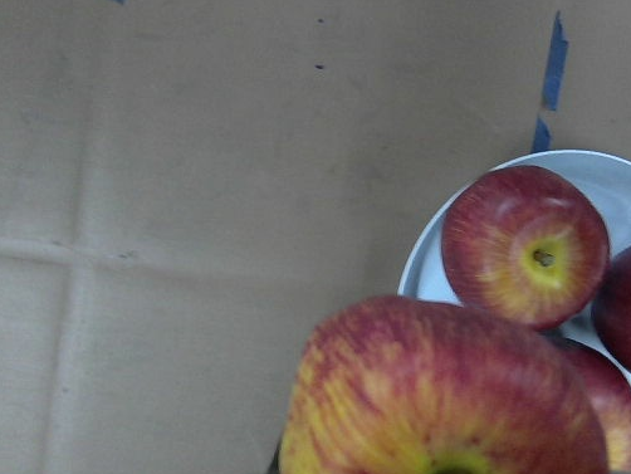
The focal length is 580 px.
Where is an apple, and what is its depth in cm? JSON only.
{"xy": [440, 416], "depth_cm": 10.0}
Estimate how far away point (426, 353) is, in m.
0.105
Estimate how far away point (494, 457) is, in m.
0.101
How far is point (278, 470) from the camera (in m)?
0.119
